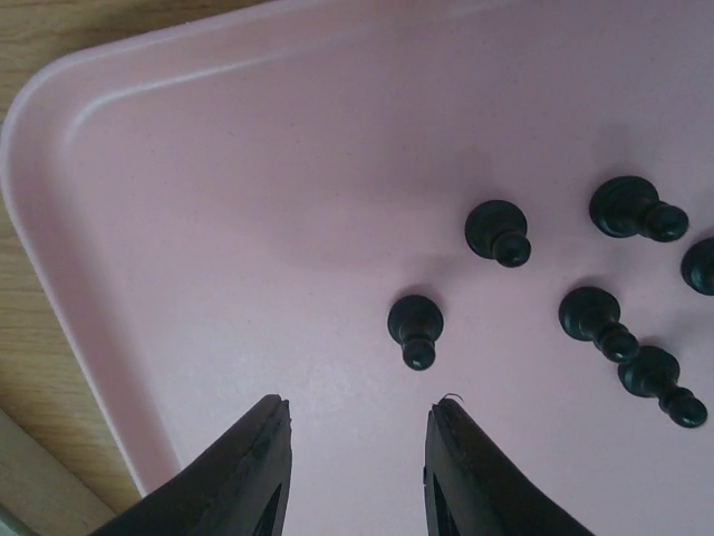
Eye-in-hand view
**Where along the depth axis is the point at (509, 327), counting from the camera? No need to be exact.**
Close to 13 cm.

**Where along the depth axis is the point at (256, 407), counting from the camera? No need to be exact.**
Close to 8 cm.

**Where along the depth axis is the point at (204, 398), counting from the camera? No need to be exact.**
Close to 14 cm.

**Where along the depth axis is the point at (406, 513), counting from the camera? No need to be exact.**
Close to 15 cm.

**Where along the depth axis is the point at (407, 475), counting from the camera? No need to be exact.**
Close to 15 cm.

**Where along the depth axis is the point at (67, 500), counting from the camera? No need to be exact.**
Close to 15 cm.

